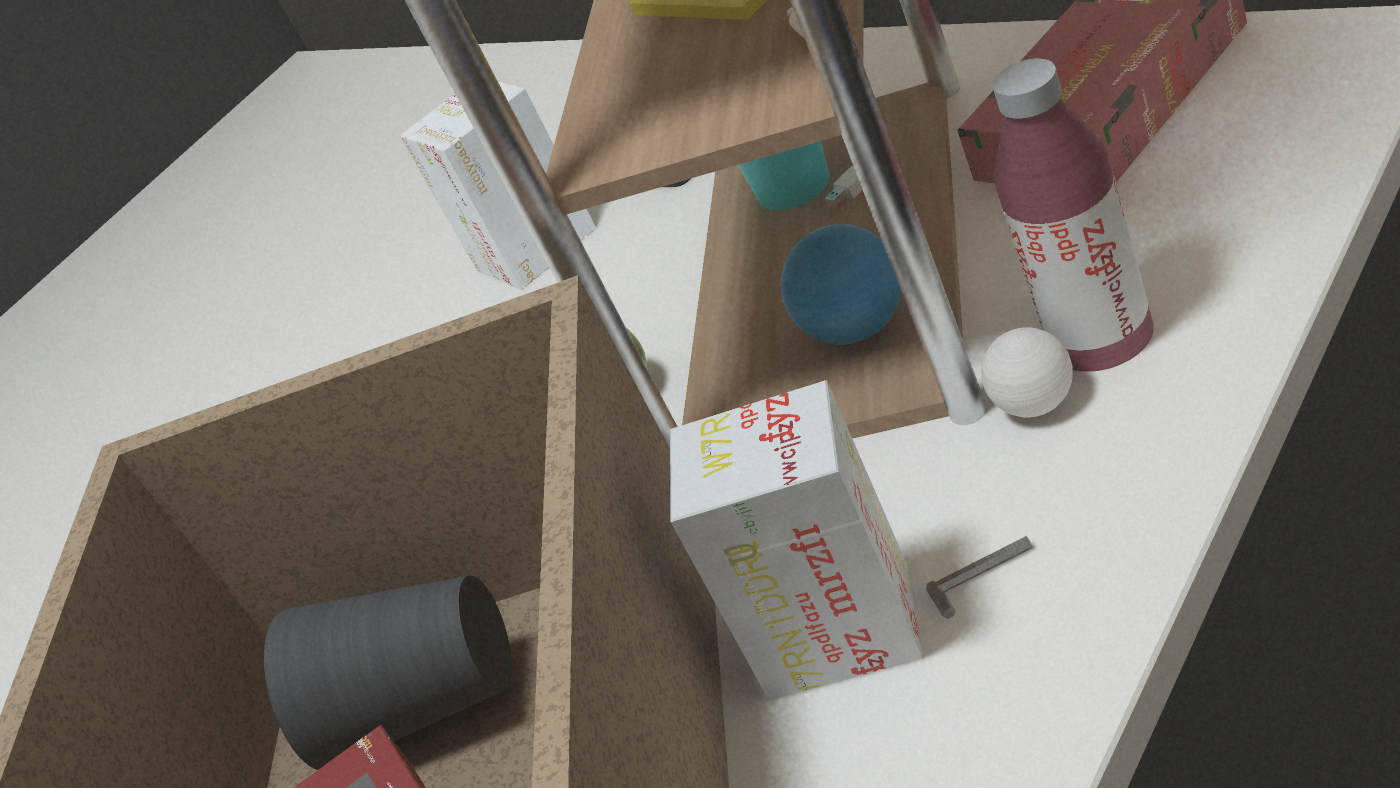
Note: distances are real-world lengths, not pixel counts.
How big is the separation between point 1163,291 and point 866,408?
17.0cm

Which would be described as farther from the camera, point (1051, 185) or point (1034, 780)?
point (1051, 185)

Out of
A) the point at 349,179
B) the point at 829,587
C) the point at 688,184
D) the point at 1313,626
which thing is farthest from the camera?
the point at 1313,626

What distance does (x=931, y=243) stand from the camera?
3.151 feet

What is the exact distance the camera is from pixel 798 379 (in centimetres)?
91.1

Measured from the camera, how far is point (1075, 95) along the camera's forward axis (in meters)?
0.97

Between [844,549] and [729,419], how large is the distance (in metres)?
0.08

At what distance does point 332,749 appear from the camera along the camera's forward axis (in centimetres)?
78.5

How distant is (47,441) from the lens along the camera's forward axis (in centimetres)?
121.1

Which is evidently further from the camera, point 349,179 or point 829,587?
point 349,179

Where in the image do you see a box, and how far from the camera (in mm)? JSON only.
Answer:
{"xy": [793, 541], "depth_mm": 693}

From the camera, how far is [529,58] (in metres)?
1.40

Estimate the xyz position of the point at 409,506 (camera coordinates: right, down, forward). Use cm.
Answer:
(-14.8, 5.7, 83.3)

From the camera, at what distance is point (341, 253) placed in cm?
126.0

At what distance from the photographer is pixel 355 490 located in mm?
825

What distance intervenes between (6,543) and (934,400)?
0.67m

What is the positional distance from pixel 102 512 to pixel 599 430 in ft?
0.82

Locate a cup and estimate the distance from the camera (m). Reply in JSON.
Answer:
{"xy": [383, 663], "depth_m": 0.771}

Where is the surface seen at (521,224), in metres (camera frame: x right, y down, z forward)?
(-0.121, -0.114, 1.101)
